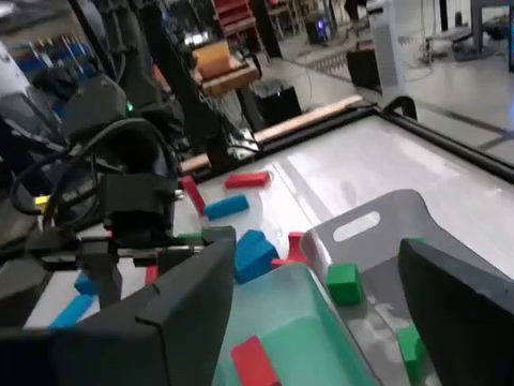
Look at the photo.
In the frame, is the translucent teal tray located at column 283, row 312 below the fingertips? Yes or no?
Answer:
yes
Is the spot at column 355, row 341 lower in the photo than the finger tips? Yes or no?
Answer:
yes
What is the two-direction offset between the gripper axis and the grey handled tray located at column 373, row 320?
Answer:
right: 7.3cm; down: 18.5cm
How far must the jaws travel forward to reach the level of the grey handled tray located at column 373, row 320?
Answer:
18.3cm
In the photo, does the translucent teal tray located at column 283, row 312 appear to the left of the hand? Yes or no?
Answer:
yes
